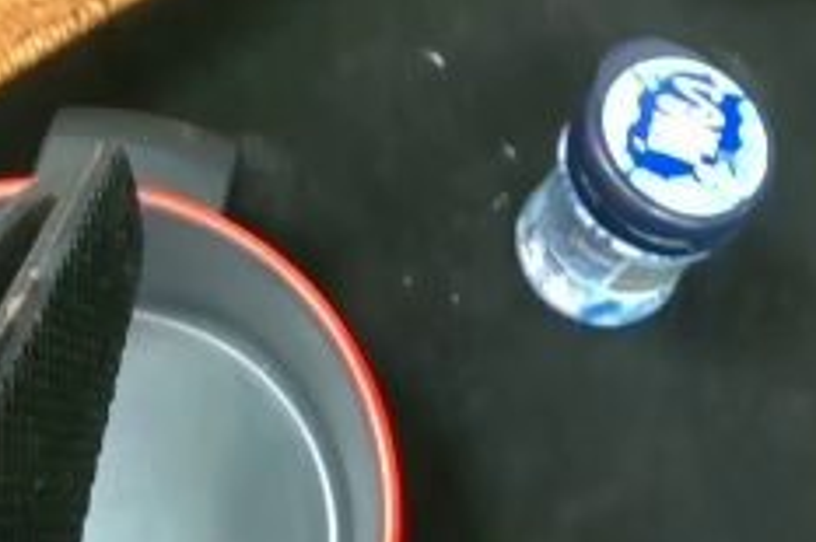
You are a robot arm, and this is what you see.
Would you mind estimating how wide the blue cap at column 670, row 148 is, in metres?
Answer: 0.045 metres.
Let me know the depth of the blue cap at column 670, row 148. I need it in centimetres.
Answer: 25.9 centimetres.
